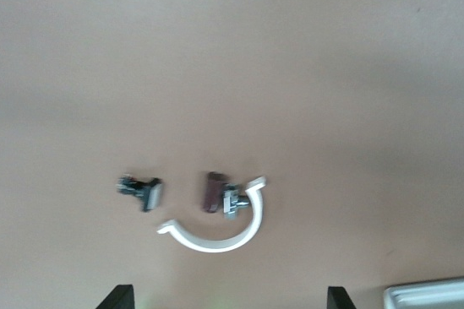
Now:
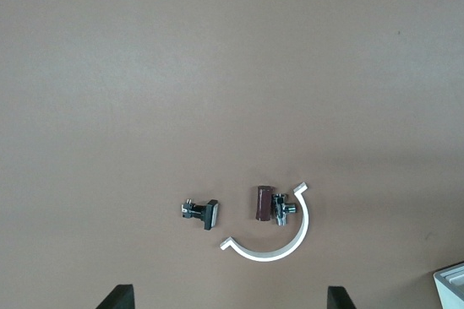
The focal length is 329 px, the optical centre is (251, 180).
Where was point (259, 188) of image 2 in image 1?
[209, 176]
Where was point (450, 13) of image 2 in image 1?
out of view
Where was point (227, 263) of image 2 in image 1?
[168, 246]
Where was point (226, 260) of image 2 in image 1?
[166, 242]
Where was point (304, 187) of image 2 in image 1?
[262, 184]
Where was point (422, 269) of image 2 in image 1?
[376, 282]
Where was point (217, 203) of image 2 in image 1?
[161, 182]
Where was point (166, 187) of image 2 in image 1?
[103, 155]
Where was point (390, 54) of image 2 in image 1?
[399, 38]
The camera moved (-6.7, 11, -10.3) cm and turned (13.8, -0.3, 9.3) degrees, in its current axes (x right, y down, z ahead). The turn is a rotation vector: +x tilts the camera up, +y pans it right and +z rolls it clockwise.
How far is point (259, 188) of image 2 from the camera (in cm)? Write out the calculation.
Same point in image 1: (209, 176)
Lens distortion: small
With the camera's turn undone = (209, 176) rotated by (-13.8, 0.3, -9.3) degrees = (216, 263)
Disparity in y = 263 - 188 = 75 px
Pixels from centre = 263 - 180 = 83 px
Depth = (focal length * move down - pixels from centre * move ahead) / disparity = (329 * 11 - 83 * (-10.3)) / 75 = (3619 - (-854.9)) / 75 = 4473.9 / 75 = 59.7 cm
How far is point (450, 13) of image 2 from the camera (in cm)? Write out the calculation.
Same point in image 1: out of view, so can't triangulate
Depth by eye: about 54.9 cm
